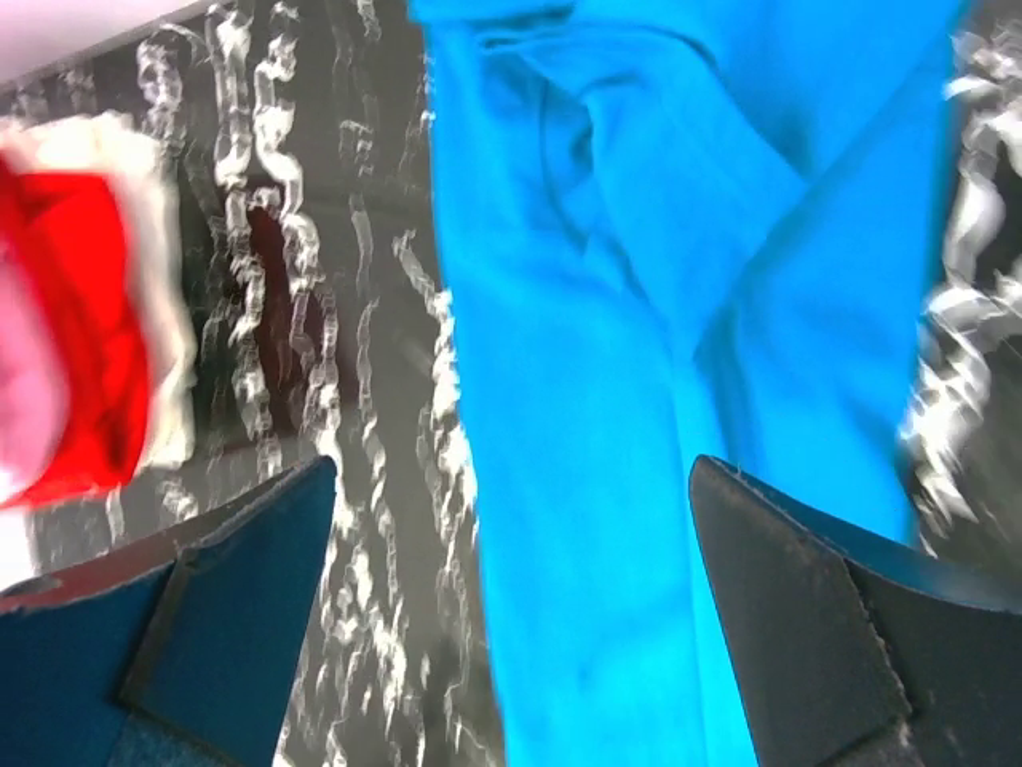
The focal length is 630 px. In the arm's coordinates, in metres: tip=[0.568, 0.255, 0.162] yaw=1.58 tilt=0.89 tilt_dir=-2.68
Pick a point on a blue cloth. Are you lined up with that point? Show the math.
Blue cloth: at (690, 192)
Spot straight below the gripper: (670, 404)
Error right in the picture: about 0.009 m
Error up in the picture: about 0.089 m
Picture right, in the arm's axes = (cos(yaw), sin(yaw)) = (cos(1.58), sin(1.58)) = (-0.009, 1.000)
Picture up, in the arm's axes = (-sin(yaw), cos(yaw)) = (-1.000, -0.009)
Move = error right * picture right + error up * picture up = 0.009 * (-0.009, 1.000) + 0.089 * (-1.000, -0.009) = (-0.089, 0.008) m
New position = tip + move = (0.568, 0.255) + (-0.089, 0.008) = (0.479, 0.263) m
Length of the move = sqrt((-0.089)^2 + 0.008^2) = 0.089 m
Lined up (within 0.02 m)? 0.089 >= 0.02, so no
